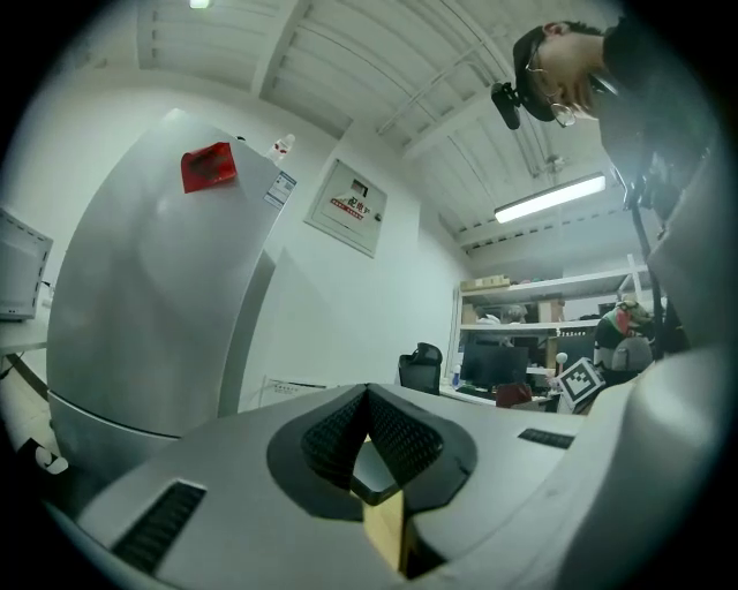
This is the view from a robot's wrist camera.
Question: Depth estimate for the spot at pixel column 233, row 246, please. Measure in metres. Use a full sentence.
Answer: The camera sees the spot at pixel column 233, row 246 at a depth of 0.375 m.

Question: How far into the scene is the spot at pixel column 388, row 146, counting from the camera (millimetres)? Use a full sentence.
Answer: Along the camera's viewing axis, the spot at pixel column 388, row 146 is 1301 mm out.

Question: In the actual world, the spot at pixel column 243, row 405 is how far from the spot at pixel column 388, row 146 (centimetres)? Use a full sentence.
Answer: The 3D distance between the spot at pixel column 243, row 405 and the spot at pixel column 388, row 146 comes to 210.2 cm.

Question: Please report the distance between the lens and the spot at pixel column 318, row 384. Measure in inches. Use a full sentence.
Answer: From the lens, the spot at pixel column 318, row 384 is about 31.1 in away.

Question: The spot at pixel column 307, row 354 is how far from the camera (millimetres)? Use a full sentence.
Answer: The camera is separated from the spot at pixel column 307, row 354 by 776 mm.

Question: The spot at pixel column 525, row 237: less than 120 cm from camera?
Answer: nope

